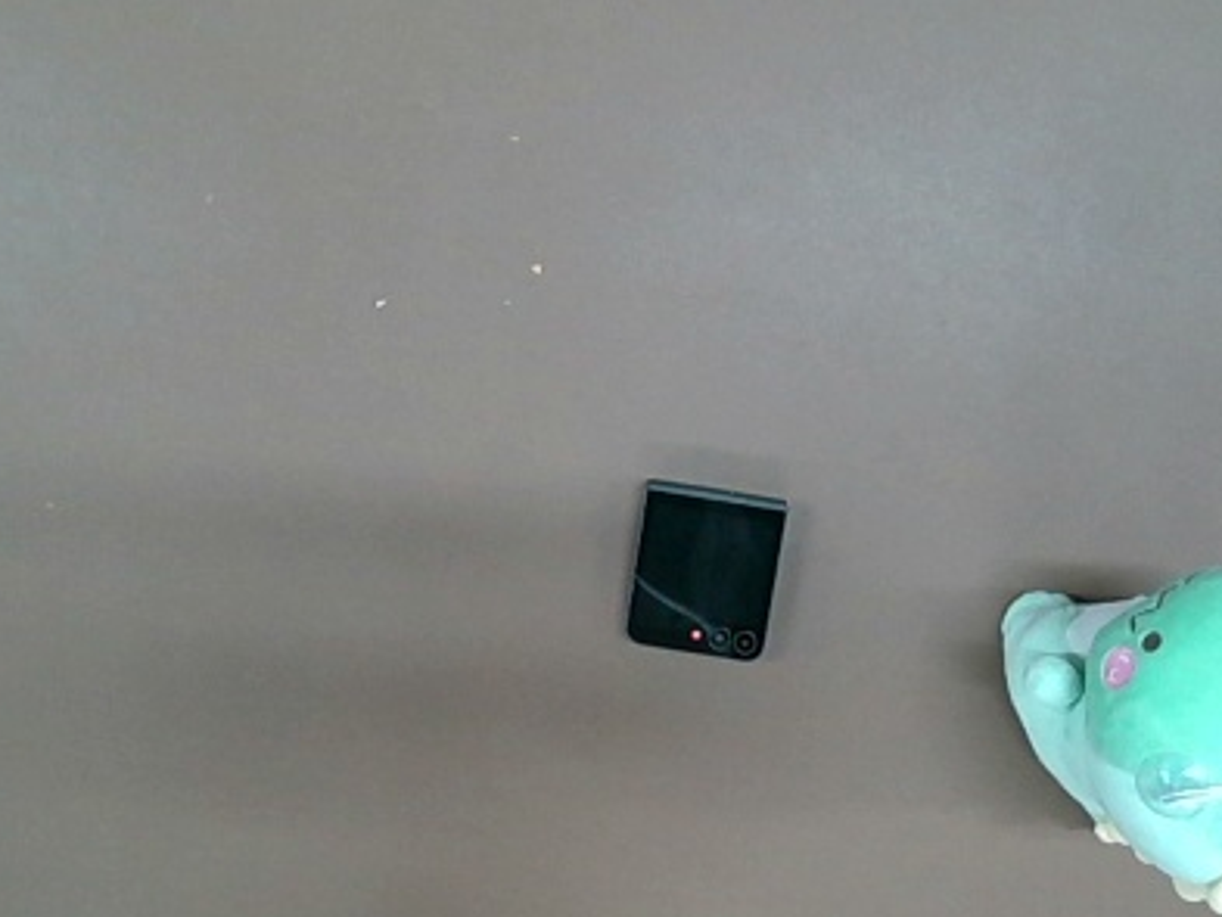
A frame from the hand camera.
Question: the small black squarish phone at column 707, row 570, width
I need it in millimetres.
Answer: Roughly 71 mm.

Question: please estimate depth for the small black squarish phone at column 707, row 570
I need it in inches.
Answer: I'd say 24.1 in.

